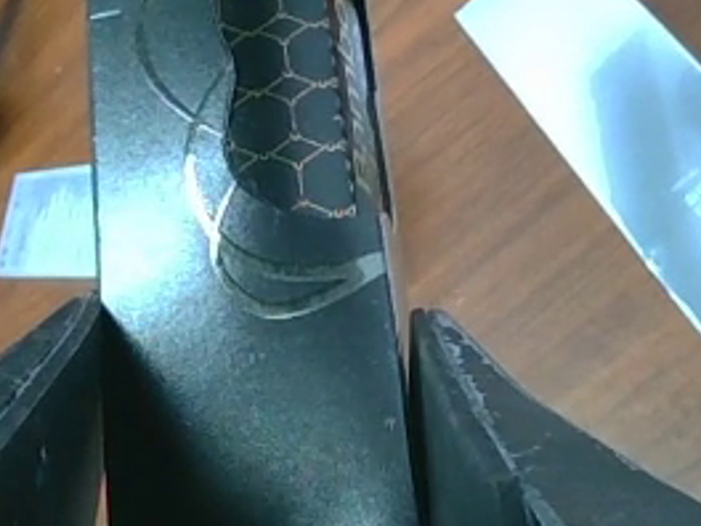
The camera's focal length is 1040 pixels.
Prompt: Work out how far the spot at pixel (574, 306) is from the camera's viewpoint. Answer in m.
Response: Estimated at 0.287 m.

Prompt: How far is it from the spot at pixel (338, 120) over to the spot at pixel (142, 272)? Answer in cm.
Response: ~3.3 cm

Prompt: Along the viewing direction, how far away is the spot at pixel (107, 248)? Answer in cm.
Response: The depth is 14.1 cm.

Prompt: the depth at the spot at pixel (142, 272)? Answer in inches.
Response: Somewhere near 5.5 in.

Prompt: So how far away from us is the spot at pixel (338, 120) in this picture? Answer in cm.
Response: 14.0 cm, roughly.

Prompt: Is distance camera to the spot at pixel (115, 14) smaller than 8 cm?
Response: no

